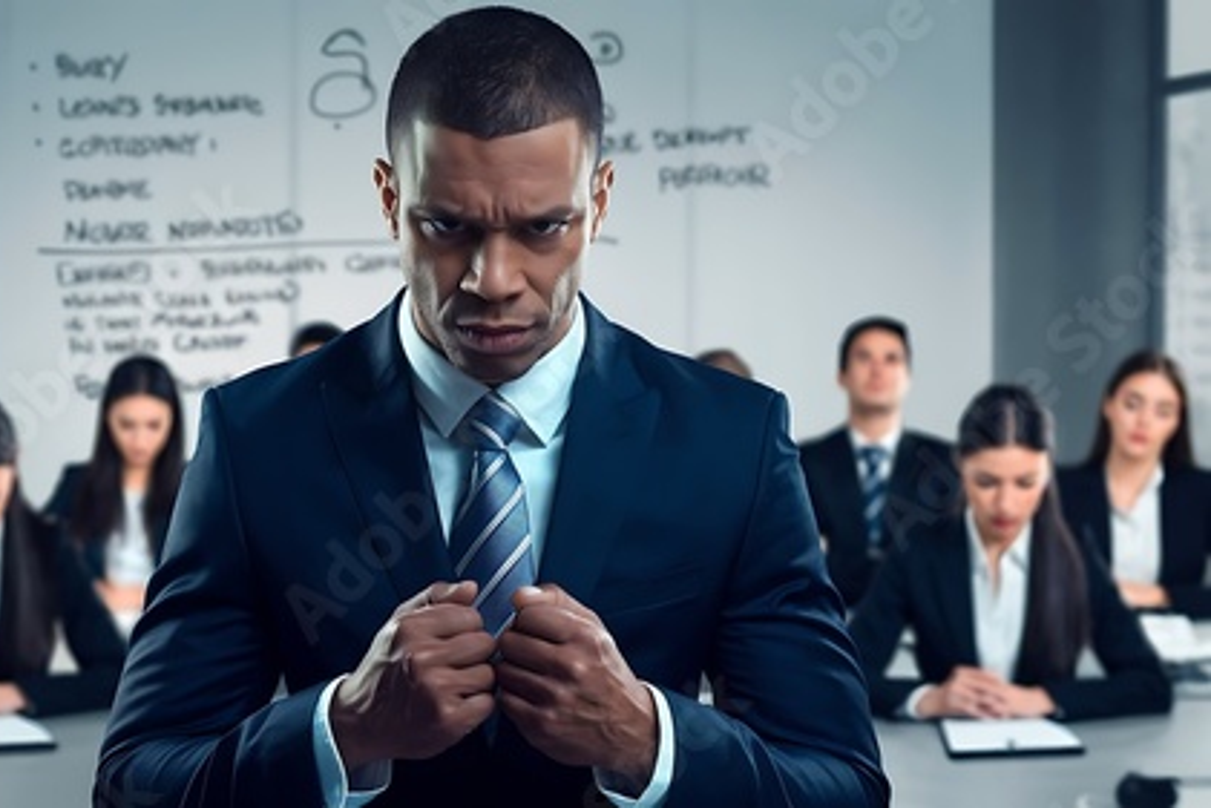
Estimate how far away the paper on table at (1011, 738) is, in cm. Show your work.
Endpoints: (941, 738), (1079, 738)
True size ~ 24.7 cm
Apparent size = 1079 - 941 = 138 px
Focal length ~ 1950 px
Distance from the camera = focal length * true size / apparent size = 1950 * 24.7 / 138 = 349.0 cm
